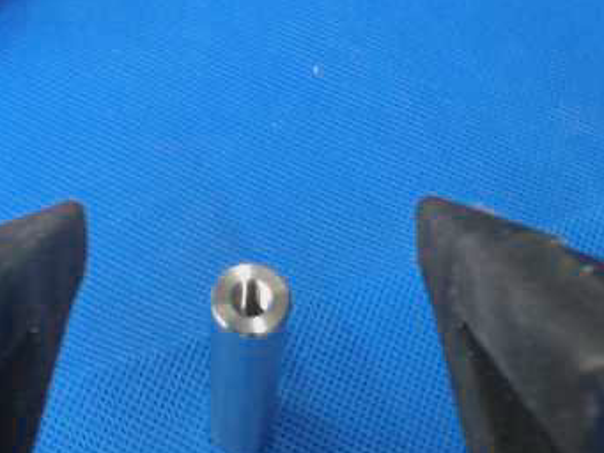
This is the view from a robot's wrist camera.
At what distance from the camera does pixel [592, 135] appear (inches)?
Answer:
9.7
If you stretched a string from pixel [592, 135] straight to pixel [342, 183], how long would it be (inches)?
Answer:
2.2
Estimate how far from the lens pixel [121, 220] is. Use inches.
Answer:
8.9
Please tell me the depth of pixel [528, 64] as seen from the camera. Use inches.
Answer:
10.1
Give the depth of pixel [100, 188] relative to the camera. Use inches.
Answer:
9.1
